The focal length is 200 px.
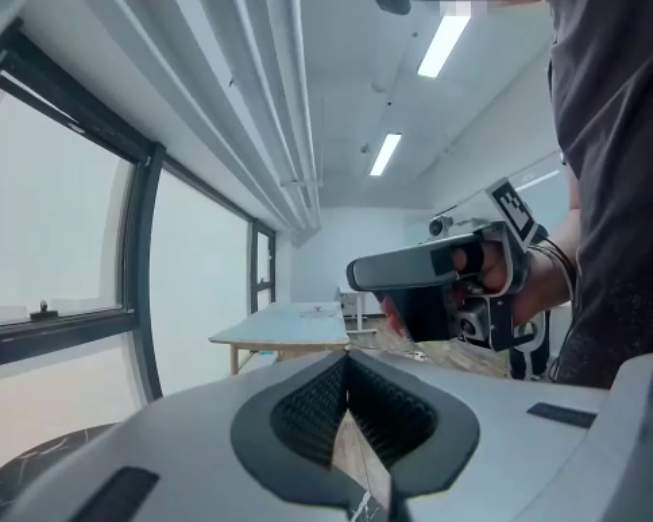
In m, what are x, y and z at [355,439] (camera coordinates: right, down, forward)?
(0.169, 1.184, 1.105)

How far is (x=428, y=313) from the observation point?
7.23 inches

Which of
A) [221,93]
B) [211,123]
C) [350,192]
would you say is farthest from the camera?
[350,192]

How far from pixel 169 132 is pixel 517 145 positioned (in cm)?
361.2

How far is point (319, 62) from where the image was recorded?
5.302 ft

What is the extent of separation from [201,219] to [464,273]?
5.895 ft

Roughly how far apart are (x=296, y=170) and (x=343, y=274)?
2799mm

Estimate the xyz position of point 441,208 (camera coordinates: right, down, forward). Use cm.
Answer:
(261.0, -118.8, 410.7)

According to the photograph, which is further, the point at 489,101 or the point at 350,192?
the point at 350,192

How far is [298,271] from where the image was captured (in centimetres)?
424.0

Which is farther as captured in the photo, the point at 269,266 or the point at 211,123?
the point at 269,266

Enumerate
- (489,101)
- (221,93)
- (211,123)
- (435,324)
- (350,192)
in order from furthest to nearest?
(350,192)
(489,101)
(211,123)
(221,93)
(435,324)

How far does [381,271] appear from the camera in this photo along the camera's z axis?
142 mm

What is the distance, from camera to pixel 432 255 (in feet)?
0.437

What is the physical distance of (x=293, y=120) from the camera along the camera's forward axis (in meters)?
1.022

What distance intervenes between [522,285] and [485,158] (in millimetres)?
3712

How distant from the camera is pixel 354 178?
14.803 ft

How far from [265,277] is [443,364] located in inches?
108.08

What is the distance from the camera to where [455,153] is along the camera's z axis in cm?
317.7

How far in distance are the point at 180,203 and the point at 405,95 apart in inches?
112.99

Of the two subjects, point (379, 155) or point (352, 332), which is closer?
point (379, 155)

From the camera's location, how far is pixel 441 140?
3.013 metres

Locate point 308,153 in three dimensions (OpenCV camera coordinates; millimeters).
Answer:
(-145, -803, 1404)
